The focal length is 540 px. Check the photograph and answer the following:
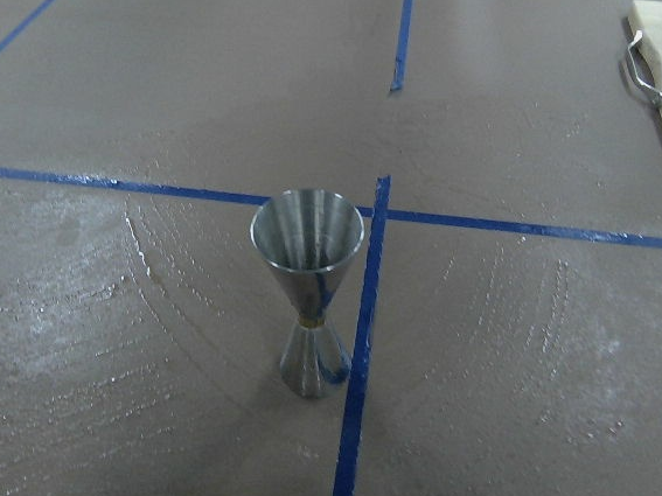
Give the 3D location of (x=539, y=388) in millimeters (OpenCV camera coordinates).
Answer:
(119, 80, 306)

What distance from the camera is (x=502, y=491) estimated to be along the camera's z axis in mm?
270

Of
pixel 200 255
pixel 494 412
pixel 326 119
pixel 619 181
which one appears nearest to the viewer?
pixel 494 412

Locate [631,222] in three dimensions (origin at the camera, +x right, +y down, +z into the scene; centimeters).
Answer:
(21.6, -1.9, 38.9)

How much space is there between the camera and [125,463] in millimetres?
282

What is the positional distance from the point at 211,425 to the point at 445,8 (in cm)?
51.2

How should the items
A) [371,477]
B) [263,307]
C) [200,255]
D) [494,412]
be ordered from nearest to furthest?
[371,477]
[494,412]
[263,307]
[200,255]

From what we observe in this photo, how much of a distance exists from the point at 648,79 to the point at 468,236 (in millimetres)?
270

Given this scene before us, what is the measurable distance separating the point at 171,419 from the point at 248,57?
1.223 feet

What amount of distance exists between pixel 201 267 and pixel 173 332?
51 mm

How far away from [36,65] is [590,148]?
0.52 m

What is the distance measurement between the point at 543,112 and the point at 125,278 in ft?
1.21

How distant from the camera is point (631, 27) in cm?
56.4

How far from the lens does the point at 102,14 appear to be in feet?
1.98

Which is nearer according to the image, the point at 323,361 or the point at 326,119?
the point at 323,361

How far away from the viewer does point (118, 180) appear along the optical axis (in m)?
0.42

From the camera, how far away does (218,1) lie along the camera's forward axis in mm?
618

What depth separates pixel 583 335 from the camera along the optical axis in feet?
1.08

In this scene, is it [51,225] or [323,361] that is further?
[51,225]

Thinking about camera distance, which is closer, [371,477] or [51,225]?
[371,477]

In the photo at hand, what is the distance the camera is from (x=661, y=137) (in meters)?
0.45

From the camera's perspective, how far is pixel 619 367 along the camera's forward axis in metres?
0.31

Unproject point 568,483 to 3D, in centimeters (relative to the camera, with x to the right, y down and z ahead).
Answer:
(12.0, 12.0, 27.2)
